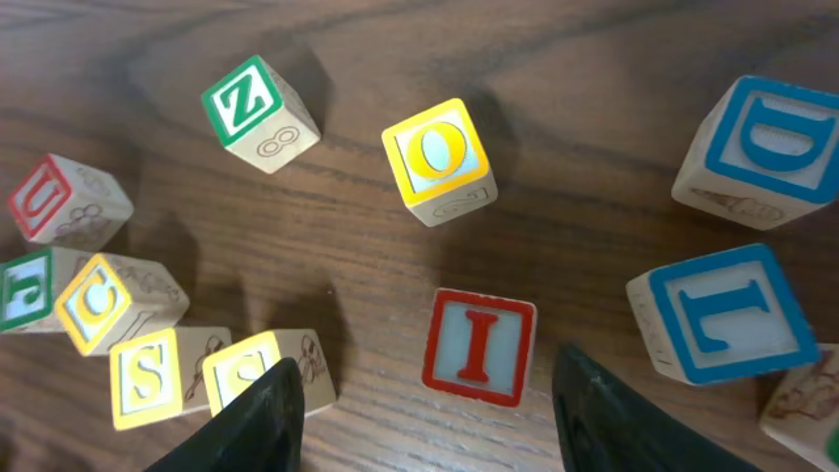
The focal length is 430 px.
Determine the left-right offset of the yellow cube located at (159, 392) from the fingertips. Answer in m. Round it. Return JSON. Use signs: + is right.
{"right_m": -0.09}
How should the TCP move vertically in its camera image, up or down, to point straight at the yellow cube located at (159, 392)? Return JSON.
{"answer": "down"}
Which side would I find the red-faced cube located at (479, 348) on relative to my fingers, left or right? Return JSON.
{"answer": "right"}
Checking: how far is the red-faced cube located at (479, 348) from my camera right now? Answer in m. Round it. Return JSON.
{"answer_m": 0.12}
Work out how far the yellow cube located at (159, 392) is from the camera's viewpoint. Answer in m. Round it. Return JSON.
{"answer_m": 0.15}
